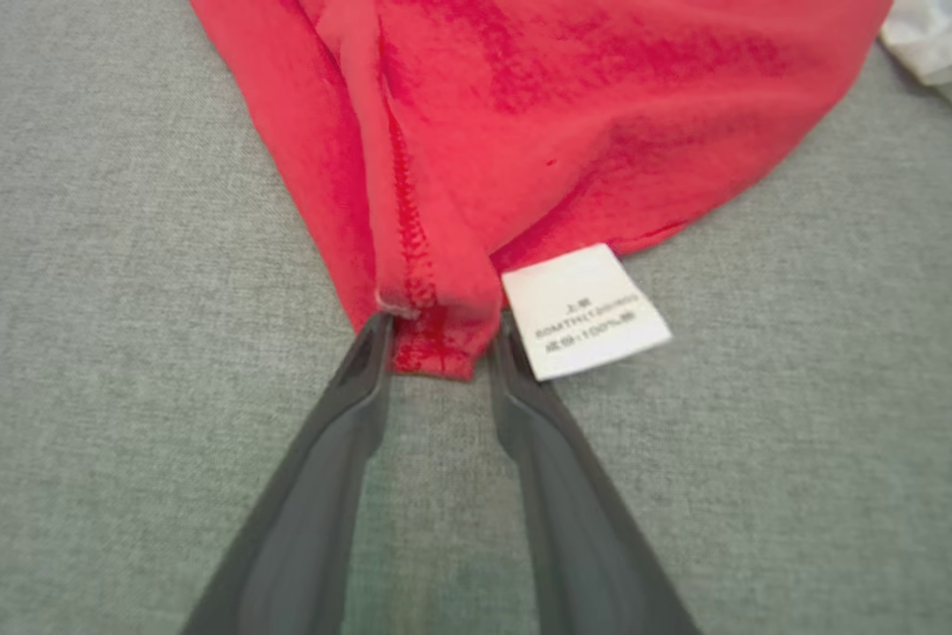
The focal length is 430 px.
> the white label, width
Answer in millimeters. Leave out the unit.
28
